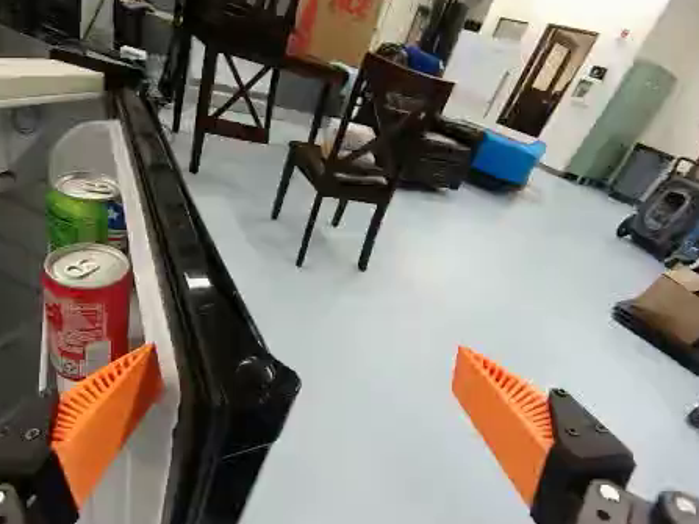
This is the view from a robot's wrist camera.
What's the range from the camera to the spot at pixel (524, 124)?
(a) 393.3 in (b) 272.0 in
b

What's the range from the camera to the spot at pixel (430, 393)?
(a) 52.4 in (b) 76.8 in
a

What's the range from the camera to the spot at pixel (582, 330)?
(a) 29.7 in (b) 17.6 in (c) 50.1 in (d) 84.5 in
d

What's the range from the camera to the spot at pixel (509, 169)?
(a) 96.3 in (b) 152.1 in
b

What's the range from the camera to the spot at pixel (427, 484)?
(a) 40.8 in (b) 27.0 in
a

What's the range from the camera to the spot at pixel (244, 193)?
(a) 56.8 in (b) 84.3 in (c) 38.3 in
b

